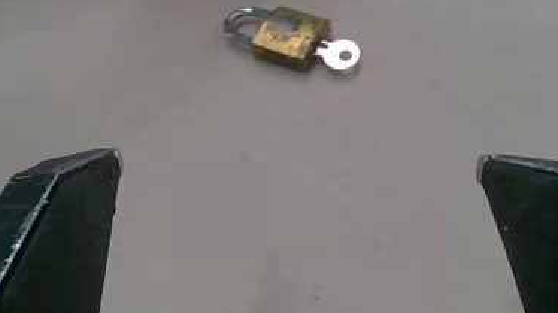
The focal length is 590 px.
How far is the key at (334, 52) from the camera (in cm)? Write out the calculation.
Actual span ≈ 1.6 cm
Edges: (316, 47), (358, 59)
Span in pixels = sqrt((358 - 316)^2 + (59 - 47)^2) = 44 px
Distance = focal length * actual span / span in pixels = 590 * 1.6 / 44 = 21.5 cm
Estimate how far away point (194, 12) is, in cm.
25.0
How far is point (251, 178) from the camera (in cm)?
19.5
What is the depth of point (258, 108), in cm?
21.4
